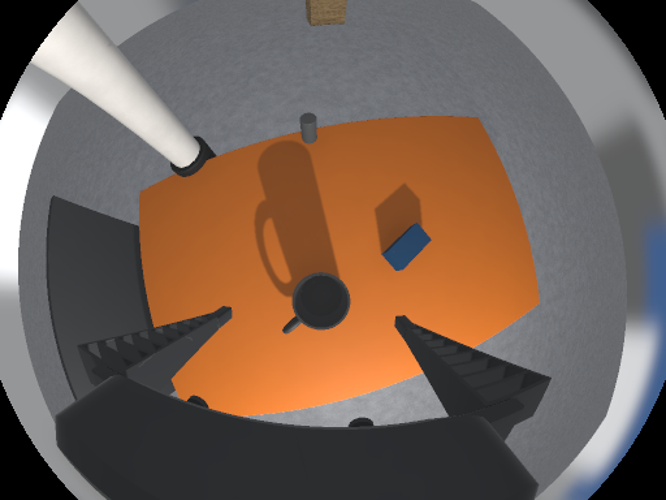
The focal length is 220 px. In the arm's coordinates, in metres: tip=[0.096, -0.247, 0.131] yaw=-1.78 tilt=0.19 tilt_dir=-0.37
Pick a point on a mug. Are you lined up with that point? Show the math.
Mug: at (319, 302)
Going straight down, the gripper lands at: (317, 294)
Gap right in the image: about 0.003 m
Gap up in the image: about -0.014 m
Image right, in the arm's axes = (cos(yaw), sin(yaw)) = (cos(-1.78), sin(-1.78)) = (-0.208, -0.978)
Image up, in the arm's axes = (-sin(yaw), cos(yaw)) = (0.978, -0.208)
Move = gap right * image right + gap up * image up = 0.003 * (-0.208, -0.978) + (-0.014) * (0.978, -0.208) = (-0.014, 0.000) m
New position = tip + move = (0.096, -0.247) + (-0.014, 0.000) = (0.082, -0.247) m
Distance to move = sqrt((-0.014)^2 + 0.000^2) = 0.014 m
Lined up (within 0.02 m)? 0.014 < 0.02, so yes
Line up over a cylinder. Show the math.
Cylinder: at (308, 128)
Going straight down, the gripper lands at: (317, 294)
Gap right in the image: about -0.030 m
Gap up in the image: about 0.271 m
Image right, in the arm's axes = (cos(yaw), sin(yaw)) = (cos(-1.78), sin(-1.78)) = (-0.208, -0.978)
Image up, in the arm's axes = (-sin(yaw), cos(yaw)) = (0.978, -0.208)
Move = gap right * image right + gap up * image up = -0.030 * (-0.208, -0.978) + 0.271 * (0.978, -0.208) = (0.271, -0.027) m
New position = tip + move = (0.096, -0.247) + (0.271, -0.027) = (0.367, -0.274) m
Distance to move = sqrt(0.271^2 + (-0.027)^2) = 0.272 m
Lined up already (within 0.02 m)? 0.272 >= 0.02, so no
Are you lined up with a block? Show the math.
Block: at (406, 248)
Going straight down, the gripper lands at: (317, 294)
Gap right in the image: about 0.136 m
Gap up in the image: about 0.077 m
Image right, in the arm's axes = (cos(yaw), sin(yaw)) = (cos(-1.78), sin(-1.78)) = (-0.208, -0.978)
Image up, in the arm's axes = (-sin(yaw), cos(yaw)) = (0.978, -0.208)
Move = gap right * image right + gap up * image up = 0.136 * (-0.208, -0.978) + 0.077 * (0.978, -0.208) = (0.047, -0.149) m
New position = tip + move = (0.096, -0.247) + (0.047, -0.149) = (0.143, -0.396) m
Distance to move = sqrt(0.047^2 + (-0.149)^2) = 0.156 m
Lined up (within 0.02 m)? 0.156 >= 0.02, so no
